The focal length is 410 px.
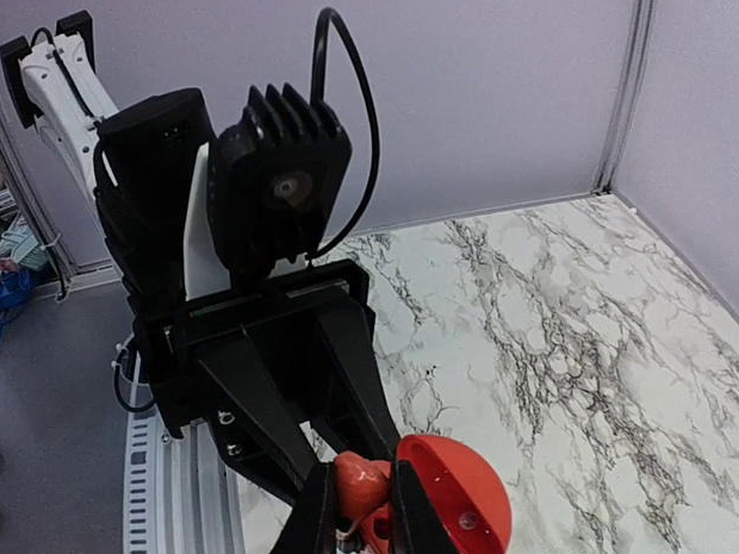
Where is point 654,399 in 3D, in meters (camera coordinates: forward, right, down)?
(0.384, 0.332, 0.143)

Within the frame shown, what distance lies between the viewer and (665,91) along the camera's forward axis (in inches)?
20.89

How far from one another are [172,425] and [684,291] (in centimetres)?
66.5

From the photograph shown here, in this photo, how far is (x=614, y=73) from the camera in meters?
0.60

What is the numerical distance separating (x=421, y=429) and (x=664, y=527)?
279mm

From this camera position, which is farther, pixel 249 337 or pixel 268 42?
pixel 268 42

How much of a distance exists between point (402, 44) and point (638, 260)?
47.9cm

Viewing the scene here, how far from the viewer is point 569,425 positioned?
0.38 meters

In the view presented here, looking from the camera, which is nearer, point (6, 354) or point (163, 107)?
point (163, 107)

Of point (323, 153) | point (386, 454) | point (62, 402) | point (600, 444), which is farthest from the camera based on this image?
point (62, 402)

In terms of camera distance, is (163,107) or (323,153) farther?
(163,107)

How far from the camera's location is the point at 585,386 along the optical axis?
40.8 centimetres

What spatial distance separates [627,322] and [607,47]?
47.3 cm

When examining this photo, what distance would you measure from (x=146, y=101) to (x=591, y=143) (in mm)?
770

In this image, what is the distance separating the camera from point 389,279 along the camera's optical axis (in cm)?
54.3

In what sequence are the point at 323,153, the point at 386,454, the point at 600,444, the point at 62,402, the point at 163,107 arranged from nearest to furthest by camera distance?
the point at 323,153, the point at 386,454, the point at 163,107, the point at 600,444, the point at 62,402

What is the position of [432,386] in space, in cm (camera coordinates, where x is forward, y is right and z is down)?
(42.3, 6.6, 11.6)

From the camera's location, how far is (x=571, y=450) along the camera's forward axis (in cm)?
35.5

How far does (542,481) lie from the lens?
0.34m

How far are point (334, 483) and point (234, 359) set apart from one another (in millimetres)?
58

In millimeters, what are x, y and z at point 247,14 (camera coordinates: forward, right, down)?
(414, -147, -318)

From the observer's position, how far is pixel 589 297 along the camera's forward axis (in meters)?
0.50

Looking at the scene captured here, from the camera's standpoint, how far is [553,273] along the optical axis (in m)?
0.54
